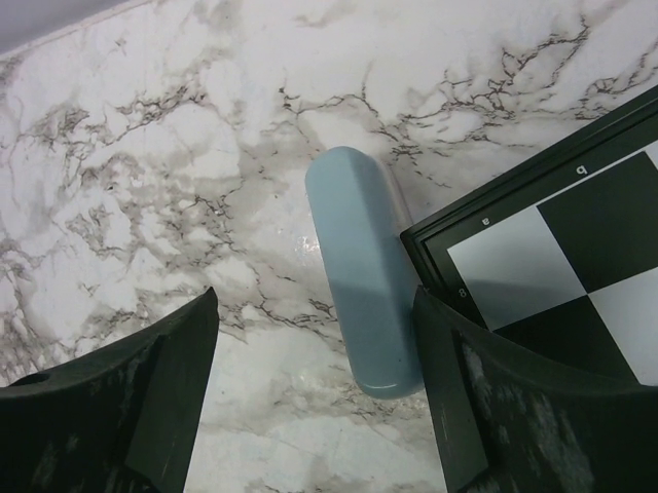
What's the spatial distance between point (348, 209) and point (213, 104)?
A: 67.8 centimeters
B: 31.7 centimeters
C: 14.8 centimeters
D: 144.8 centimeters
C
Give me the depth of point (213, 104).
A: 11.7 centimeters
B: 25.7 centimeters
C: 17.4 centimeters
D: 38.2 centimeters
B
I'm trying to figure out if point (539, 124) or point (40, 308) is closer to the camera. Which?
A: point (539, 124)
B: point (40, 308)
A
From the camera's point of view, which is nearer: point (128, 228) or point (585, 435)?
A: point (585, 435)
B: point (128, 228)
A
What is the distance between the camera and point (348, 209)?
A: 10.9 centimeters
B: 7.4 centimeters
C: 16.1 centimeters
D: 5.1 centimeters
C
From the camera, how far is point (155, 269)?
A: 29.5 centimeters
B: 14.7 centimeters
A
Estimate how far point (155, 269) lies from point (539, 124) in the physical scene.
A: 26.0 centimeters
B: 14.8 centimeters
A
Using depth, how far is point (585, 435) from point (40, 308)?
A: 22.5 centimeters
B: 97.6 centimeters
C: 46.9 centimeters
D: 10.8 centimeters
C
